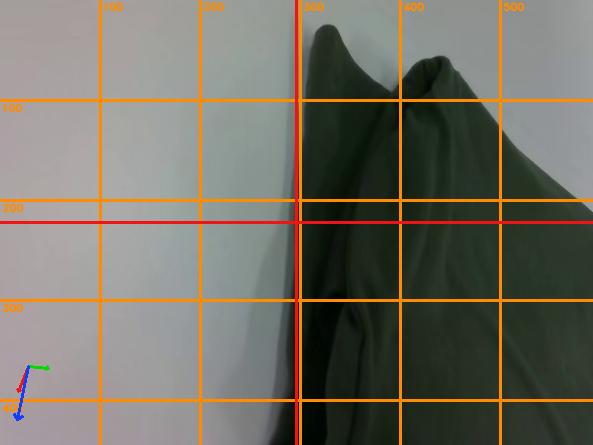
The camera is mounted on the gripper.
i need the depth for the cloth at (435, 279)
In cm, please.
27.2 centimeters.

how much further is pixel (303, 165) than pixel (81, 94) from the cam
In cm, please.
5.8 centimeters.

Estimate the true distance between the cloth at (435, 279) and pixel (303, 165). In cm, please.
8.5 centimeters.

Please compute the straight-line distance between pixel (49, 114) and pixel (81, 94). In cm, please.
1.5 centimeters.

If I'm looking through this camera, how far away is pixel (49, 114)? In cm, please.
18.9 centimeters.

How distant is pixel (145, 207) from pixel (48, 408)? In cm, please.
7.1 centimeters.

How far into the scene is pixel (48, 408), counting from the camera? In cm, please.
15.8 centimeters.

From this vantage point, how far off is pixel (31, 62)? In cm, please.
19.1 centimeters.

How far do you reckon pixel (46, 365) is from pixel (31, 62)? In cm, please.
10.1 centimeters.

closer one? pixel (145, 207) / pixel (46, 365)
Pixel (46, 365).

